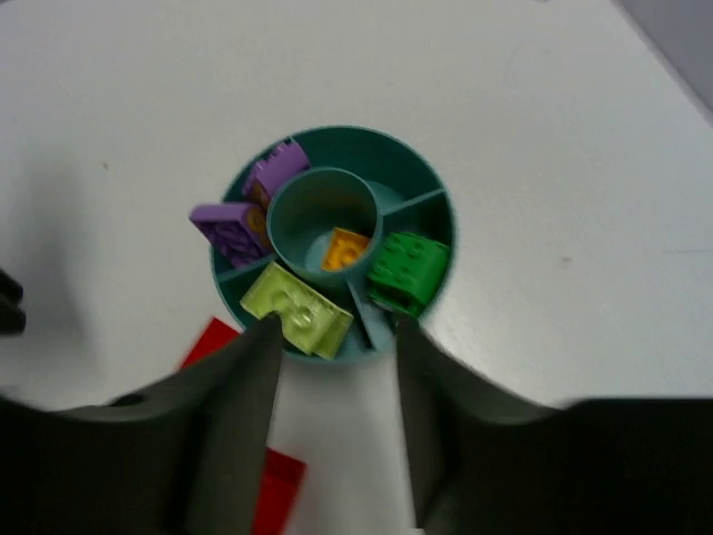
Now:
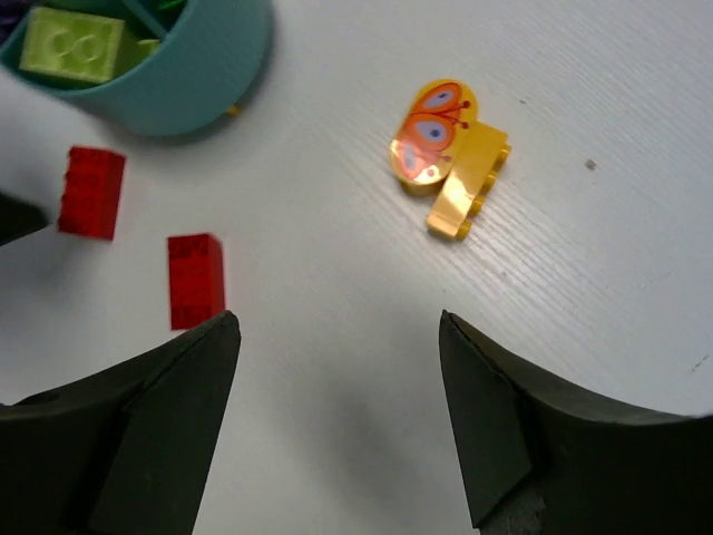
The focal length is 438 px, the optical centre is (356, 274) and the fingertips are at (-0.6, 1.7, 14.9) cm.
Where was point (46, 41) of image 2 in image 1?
[269, 291]
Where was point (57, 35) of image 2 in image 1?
[281, 290]
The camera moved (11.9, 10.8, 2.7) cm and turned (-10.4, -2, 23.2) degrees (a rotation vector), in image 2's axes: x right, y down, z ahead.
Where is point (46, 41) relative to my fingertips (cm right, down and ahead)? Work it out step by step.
Match in image 1: (269, 291)
Lens distortion: small
Corrected for the turn = (269, 291) rotated by (10.4, 2, -23.2) degrees = (282, 243)
Shift in x = 282 - 46 = 236 px
Pixels from centre = 282 - 356 = -74 px
Depth = (focal length * move right - pixels from centre * move ahead) / shift = (438 * 11.9 - (-74) * 2.7) / 236 = (5212.2 - (-199.8)) / 236 = 5412 / 236 = 22.9 cm
Right of the camera ~ -16.5 cm
Down from the camera ~ -12.3 cm
From the fingertips = (right, down, depth) - fingertips = (-16.5, -12.3, 22.9) - (-0.6, 1.7, 14.9) = (-15.9, -14.0, 8.0) cm
Between the fingers? no
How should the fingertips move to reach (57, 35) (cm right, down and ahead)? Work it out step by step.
Match in image 1: (281, 290)
Lens distortion: small
Corrected for the turn = (281, 290) rotated by (10.4, 2, -23.2) degrees = (292, 238)
Shift in x = 292 - 57 = 235 px
Pixels from centre = 292 - 356 = -64 px
Depth = (focal length * move right - pixels from centre * move ahead) / shift = (438 * 11.9 - (-64) * 2.7) / 235 = (5212.2 - (-172.8)) / 235 = 5385 / 235 = 22.9 cm
Right of the camera ~ -15.9 cm
Down from the camera ~ -12.7 cm
From the fingertips = (right, down, depth) - fingertips = (-15.9, -12.7, 22.9) - (-0.6, 1.7, 14.9) = (-15.3, -14.4, 8.0) cm
Between the fingers? no
